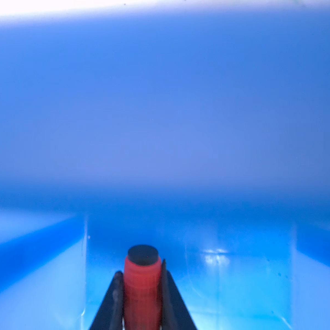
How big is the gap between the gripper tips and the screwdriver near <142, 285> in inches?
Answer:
0.7 in
